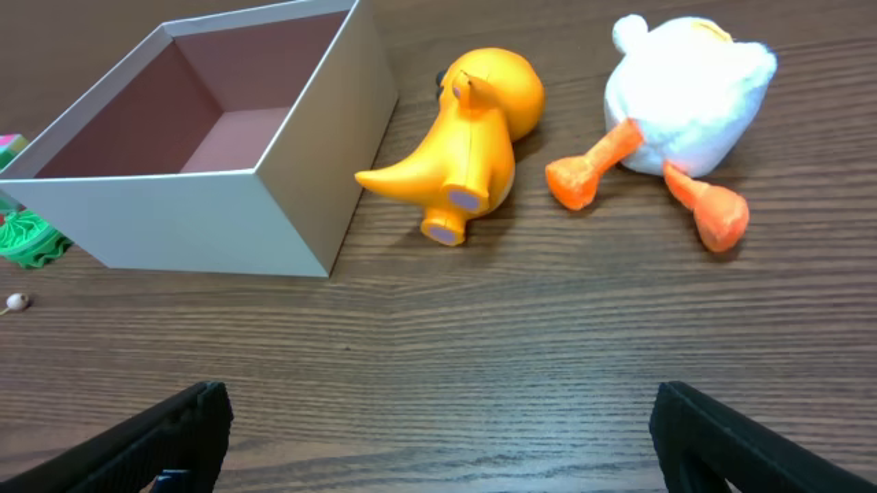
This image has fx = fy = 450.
- L/R of the box at pixel <184, 132> w.r.t. gripper: left
- the box at pixel <184, 132> approach depth from the gripper tips: 0.324 m
